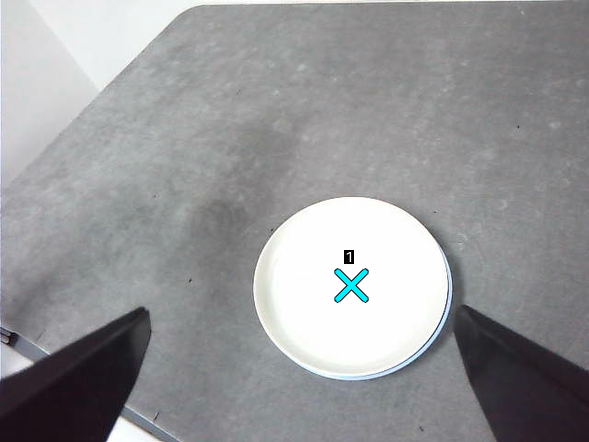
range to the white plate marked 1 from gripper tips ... 35 cm
